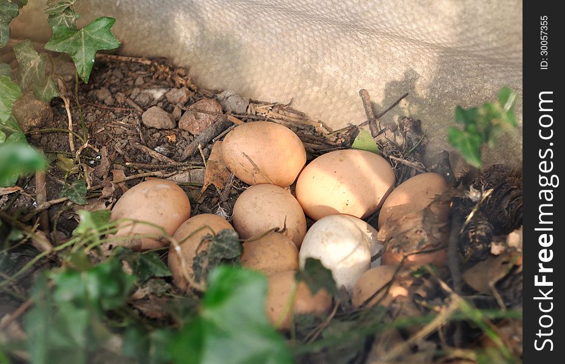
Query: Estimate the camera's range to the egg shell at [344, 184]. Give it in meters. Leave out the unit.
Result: 0.442
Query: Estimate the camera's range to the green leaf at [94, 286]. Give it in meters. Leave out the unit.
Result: 0.327
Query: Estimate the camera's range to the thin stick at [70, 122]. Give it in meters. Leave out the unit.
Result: 0.501
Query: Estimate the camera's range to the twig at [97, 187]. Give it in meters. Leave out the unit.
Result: 0.466
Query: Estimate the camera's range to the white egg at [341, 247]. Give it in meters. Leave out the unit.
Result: 0.405
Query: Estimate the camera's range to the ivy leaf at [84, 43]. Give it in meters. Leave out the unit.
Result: 0.463
